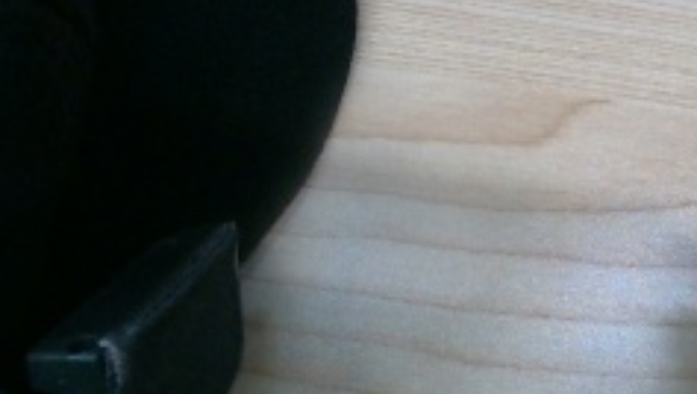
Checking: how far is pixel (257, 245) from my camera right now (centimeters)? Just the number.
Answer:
11.5
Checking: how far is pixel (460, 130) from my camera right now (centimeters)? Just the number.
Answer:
12.4
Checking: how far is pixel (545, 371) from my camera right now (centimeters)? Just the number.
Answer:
9.8
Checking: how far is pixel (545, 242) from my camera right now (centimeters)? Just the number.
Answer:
10.9
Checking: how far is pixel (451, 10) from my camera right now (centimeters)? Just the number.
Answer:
14.1
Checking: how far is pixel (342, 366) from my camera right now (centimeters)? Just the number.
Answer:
10.2
